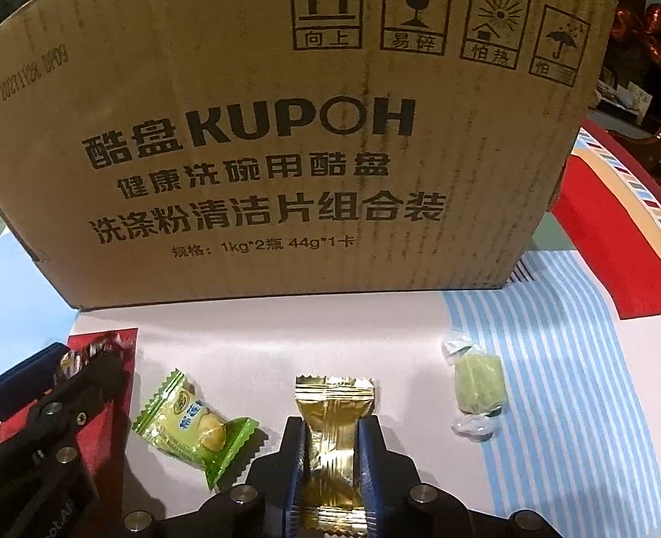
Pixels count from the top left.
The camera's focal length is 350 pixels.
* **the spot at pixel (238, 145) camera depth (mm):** 99
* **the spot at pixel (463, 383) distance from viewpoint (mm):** 126
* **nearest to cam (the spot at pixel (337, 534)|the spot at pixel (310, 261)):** spot at pixel (337, 534)
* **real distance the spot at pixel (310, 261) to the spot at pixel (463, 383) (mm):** 78
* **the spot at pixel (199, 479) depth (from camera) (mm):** 107
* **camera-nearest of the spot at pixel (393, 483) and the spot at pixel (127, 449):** spot at pixel (393, 483)
